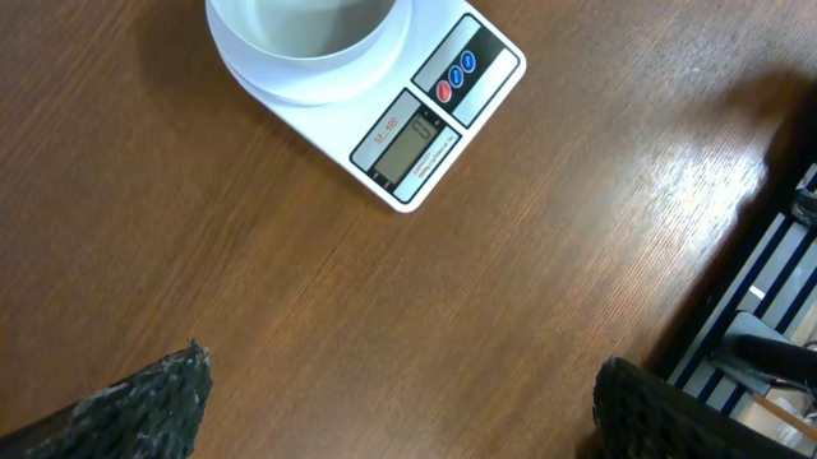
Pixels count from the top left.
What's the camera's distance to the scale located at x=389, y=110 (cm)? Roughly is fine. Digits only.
30
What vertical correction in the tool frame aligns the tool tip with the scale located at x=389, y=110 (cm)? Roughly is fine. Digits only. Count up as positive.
2
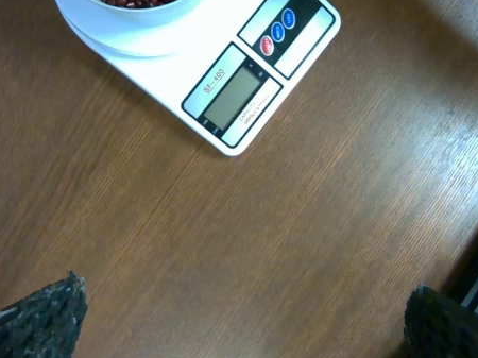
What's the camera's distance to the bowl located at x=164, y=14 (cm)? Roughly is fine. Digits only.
23
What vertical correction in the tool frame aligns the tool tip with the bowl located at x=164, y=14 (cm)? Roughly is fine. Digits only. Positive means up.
7
